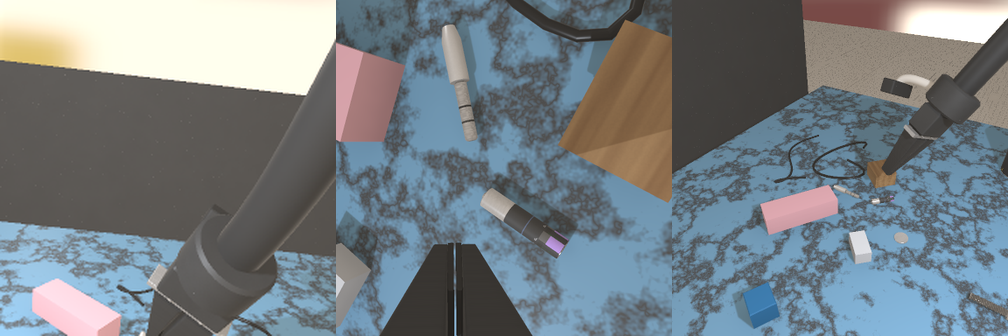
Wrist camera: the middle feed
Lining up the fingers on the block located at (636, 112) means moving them 2.6 inches right and 1.5 inches up.
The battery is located 2.6 inches from the end effector's fingertips.
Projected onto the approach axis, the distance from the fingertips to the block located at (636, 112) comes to 1.4 inches.
